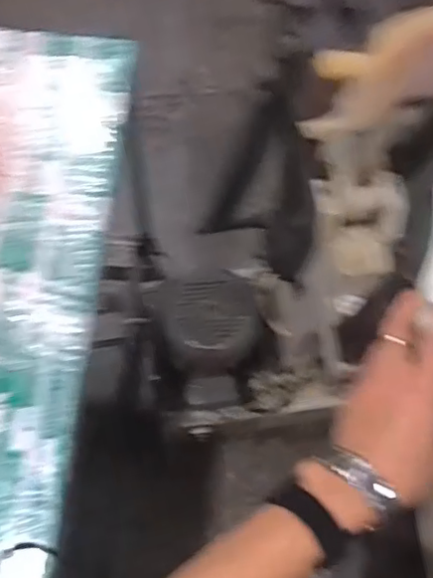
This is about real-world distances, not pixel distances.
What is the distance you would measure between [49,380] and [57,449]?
82 millimetres

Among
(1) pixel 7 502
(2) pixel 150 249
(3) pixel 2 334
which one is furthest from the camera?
(2) pixel 150 249

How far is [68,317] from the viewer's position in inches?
29.42

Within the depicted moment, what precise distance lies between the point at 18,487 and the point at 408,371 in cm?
46.5

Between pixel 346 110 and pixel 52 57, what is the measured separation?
52.5 centimetres

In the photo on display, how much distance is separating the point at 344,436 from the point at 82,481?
0.950m

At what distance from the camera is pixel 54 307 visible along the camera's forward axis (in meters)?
0.748

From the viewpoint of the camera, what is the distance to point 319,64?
0.467 metres

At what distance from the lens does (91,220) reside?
786 millimetres

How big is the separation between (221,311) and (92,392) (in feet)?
1.558

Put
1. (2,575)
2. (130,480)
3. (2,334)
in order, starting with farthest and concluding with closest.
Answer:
(130,480)
(2,575)
(2,334)

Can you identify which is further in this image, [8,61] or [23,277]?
[8,61]

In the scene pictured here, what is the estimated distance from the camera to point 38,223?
2.559 ft

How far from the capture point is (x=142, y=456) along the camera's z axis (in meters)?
1.287

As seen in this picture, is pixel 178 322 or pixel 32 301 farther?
pixel 178 322

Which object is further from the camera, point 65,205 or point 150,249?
point 150,249

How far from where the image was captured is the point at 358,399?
46.9 cm

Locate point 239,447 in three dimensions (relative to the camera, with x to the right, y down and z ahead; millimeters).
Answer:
(57, 391, 1429)

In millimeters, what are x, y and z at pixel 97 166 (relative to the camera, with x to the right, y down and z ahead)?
(-157, -156, 804)

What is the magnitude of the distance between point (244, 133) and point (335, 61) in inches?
10.61

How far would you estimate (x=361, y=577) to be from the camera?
4.053 ft

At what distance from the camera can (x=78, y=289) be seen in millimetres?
759

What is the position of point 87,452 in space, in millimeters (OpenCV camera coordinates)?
(-287, 366, 1288)
